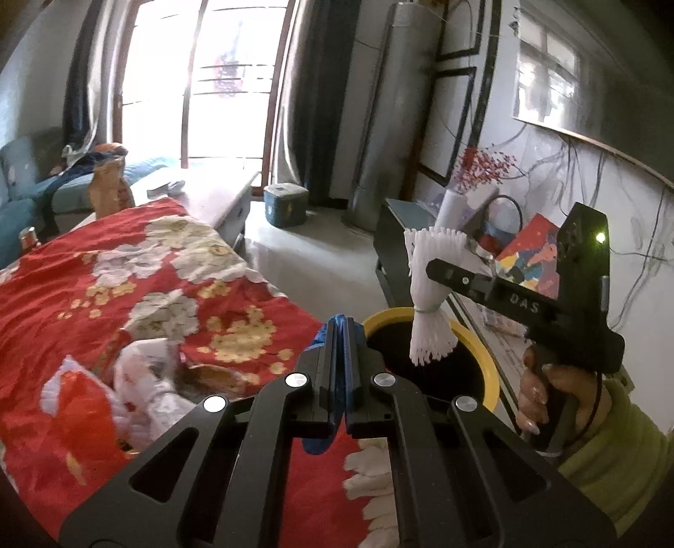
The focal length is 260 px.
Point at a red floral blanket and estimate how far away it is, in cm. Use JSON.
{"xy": [141, 272], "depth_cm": 33.5}
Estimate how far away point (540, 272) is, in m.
0.67
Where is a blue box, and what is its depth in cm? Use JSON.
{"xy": [286, 200], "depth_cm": 168.3}
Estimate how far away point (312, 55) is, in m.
1.34
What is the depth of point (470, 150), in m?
1.07
